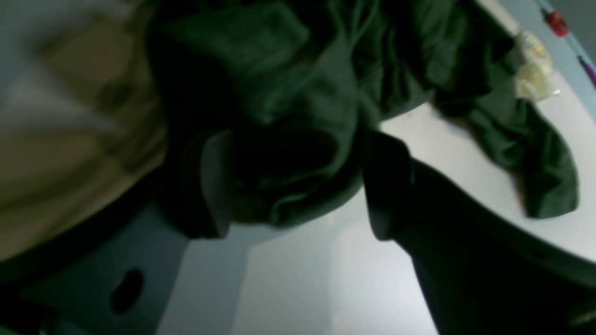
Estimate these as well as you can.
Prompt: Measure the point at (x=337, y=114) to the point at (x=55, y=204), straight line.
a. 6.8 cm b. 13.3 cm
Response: b. 13.3 cm

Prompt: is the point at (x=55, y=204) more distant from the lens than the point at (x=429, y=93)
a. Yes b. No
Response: b. No

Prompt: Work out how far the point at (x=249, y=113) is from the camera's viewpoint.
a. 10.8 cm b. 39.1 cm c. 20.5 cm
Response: a. 10.8 cm

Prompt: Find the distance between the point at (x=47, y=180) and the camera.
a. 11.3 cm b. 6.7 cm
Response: a. 11.3 cm

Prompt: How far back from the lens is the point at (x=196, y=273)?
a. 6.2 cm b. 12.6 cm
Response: b. 12.6 cm

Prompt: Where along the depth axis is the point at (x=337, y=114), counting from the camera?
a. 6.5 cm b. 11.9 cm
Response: b. 11.9 cm

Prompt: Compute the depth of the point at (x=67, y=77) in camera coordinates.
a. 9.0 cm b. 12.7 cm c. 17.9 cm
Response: b. 12.7 cm

